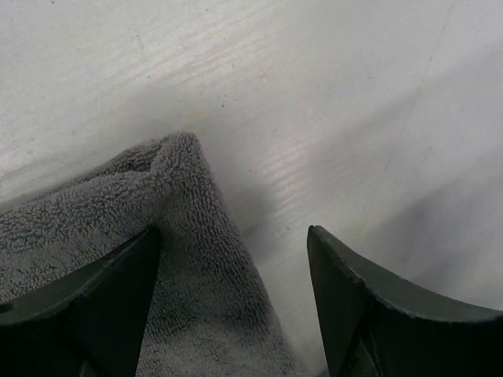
**Question:** In this wrist-cam shot, is the grey towel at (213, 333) on the left or the right side of the fingers?
**Answer:** Measured against the claw, the grey towel lies left.

